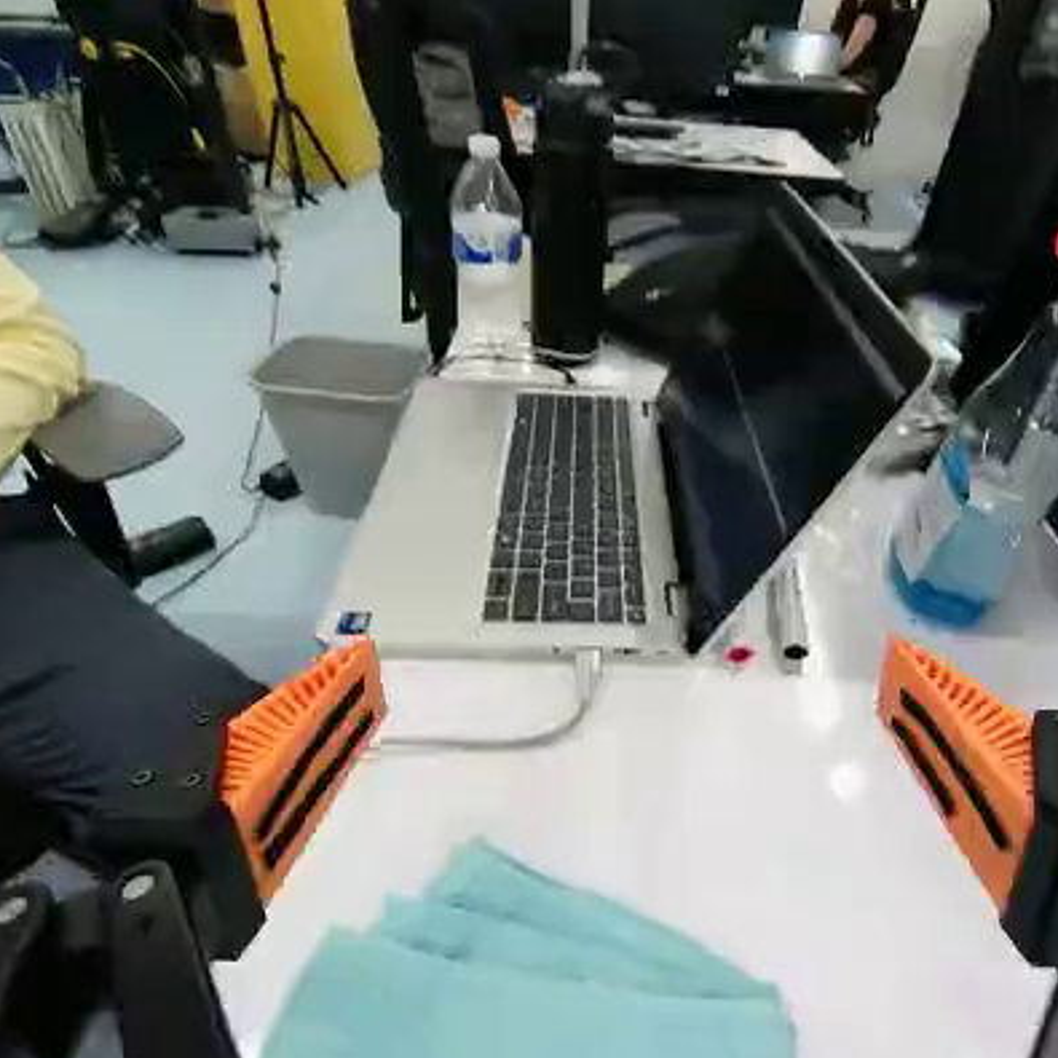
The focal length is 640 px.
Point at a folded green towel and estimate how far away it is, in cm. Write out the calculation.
Position in the image: (542, 1040)
Endpoints: (293, 987), (772, 987)
Apparent size = 772 − 293 = 479 px
Actual size ≈ 18.9 cm
Distance from the camera = focal length × actual size / apparent size = 640 × 18.9 / 479 = 25.3 cm
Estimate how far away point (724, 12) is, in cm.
153.8
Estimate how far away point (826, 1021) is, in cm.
26.5
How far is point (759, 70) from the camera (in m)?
3.051
